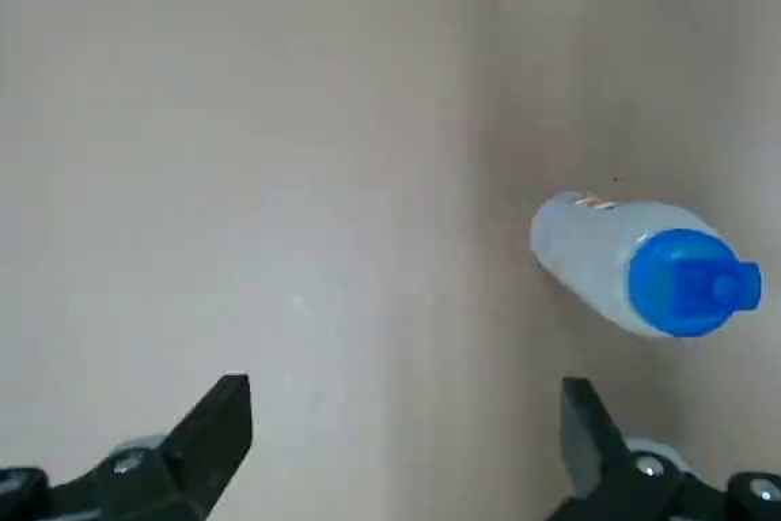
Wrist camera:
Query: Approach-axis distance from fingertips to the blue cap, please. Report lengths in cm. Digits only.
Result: 14.1
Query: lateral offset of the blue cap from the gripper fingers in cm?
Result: 14.7 to the right
